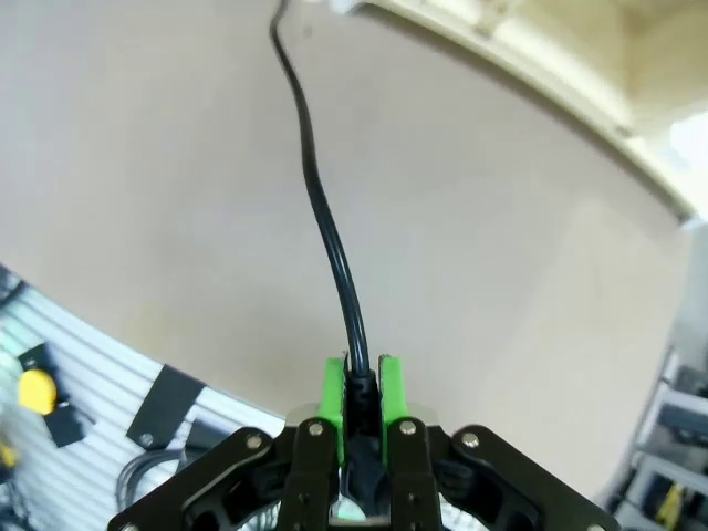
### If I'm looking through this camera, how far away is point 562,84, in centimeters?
It's about 33.9 cm away.

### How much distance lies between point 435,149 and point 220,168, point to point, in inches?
About 8.2 in.

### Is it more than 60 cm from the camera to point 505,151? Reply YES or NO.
NO

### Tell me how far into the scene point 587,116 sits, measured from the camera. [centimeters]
Point 587,116 sits about 35.8 cm away.

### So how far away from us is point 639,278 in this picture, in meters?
Depth: 0.421 m.

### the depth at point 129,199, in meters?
Around 0.337 m.

